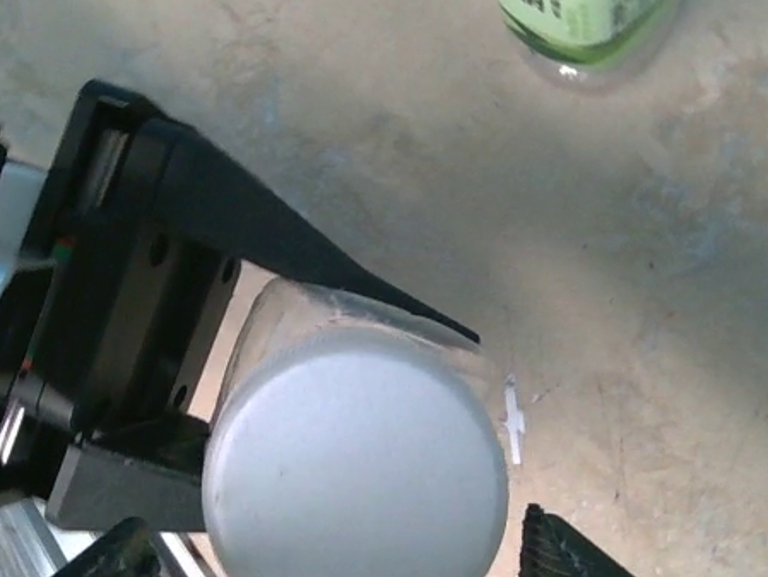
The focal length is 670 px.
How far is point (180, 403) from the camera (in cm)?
19.6
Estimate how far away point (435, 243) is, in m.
0.31
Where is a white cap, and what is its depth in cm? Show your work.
Pixel: (354, 481)
Edges: (210, 429), (507, 518)
Apparent size = sqrt((507 - 210)^2 + (518 - 429)^2) = 310 px
Physical size: about 3.9 cm
Depth = focal length * physical size / apparent size = 670 * 3.9 / 310 = 8.4 cm
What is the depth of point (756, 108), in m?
0.27
